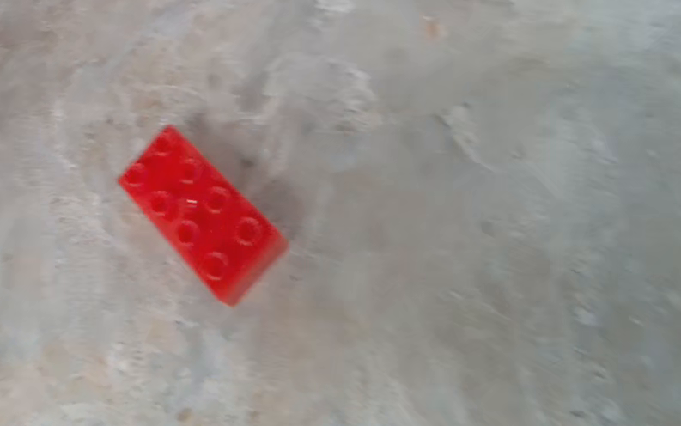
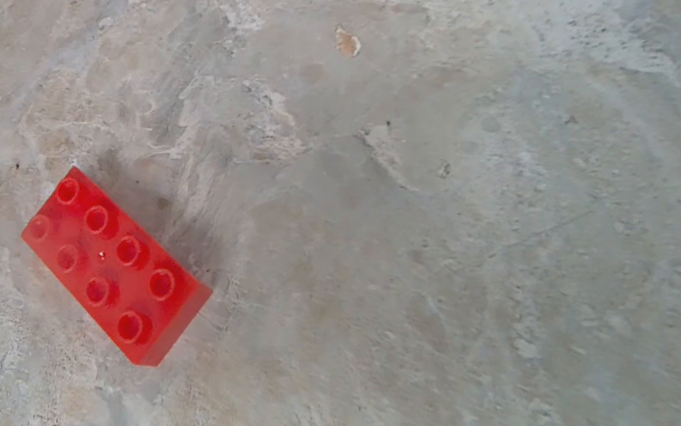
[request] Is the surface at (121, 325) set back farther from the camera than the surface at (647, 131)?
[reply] No.
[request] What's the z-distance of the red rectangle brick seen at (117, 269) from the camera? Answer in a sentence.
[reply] It's roughly 18.6 centimetres from the lens.
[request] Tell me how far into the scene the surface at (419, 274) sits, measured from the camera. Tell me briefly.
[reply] Depth: 20.1 centimetres.
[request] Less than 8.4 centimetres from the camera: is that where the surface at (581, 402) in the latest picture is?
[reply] No.
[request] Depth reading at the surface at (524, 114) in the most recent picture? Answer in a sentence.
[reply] It's 21.0 centimetres away.
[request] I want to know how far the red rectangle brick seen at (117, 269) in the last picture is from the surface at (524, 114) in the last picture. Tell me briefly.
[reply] 14.0 centimetres or so.
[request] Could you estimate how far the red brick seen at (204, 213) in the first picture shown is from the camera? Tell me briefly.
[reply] Somewhere near 21.5 centimetres.
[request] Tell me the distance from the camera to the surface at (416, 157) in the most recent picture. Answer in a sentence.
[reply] It's about 20.8 centimetres away.
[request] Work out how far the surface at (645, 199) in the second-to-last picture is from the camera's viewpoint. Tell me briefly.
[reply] 22.5 centimetres or so.
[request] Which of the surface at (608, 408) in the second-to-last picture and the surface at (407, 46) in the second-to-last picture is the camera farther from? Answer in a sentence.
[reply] It's the surface at (407, 46) in the second-to-last picture.
